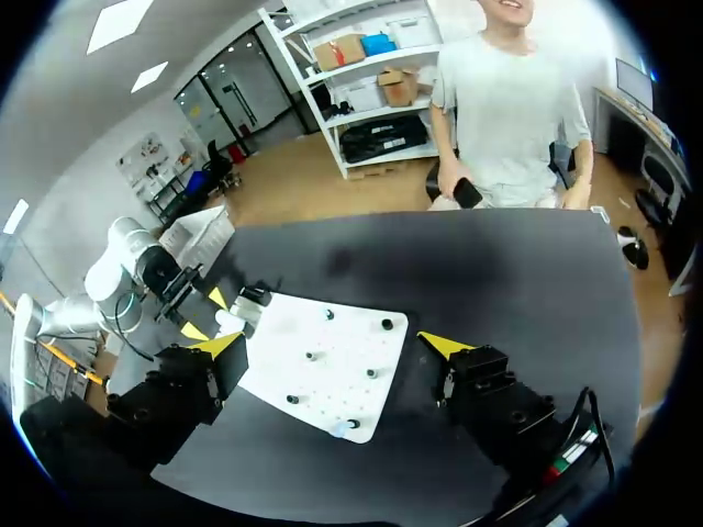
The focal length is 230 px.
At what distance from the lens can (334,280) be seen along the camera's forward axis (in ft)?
1.156

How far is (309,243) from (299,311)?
151mm

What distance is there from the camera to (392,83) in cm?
121.4

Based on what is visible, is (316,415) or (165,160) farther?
(165,160)

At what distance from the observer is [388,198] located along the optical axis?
5.521 feet

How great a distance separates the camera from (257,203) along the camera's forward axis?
248.6 cm

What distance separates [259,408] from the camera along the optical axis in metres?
0.248

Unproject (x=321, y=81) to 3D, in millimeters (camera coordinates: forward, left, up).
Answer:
(1702, 163, 1611)

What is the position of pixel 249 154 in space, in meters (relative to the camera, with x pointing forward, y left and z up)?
(4.094, 1.778, 2.038)

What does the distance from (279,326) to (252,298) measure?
7.6 centimetres

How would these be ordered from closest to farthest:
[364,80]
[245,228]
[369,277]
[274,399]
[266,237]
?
[274,399]
[369,277]
[266,237]
[245,228]
[364,80]

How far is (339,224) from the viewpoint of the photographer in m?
0.440

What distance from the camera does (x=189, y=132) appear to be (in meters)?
3.418

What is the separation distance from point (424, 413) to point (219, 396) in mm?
206

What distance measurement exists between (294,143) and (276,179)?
127.1 centimetres

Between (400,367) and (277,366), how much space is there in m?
0.160

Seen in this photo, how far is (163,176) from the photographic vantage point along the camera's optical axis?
285.0 cm

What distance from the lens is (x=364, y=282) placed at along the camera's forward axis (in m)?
0.328

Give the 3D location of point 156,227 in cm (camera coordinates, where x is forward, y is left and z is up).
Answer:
(299.5, 305.1, 47.5)

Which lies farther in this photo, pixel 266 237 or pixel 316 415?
pixel 266 237

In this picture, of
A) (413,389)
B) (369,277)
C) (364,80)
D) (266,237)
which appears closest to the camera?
(413,389)

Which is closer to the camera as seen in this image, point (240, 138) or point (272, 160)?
point (272, 160)

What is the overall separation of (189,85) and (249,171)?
2.352 m
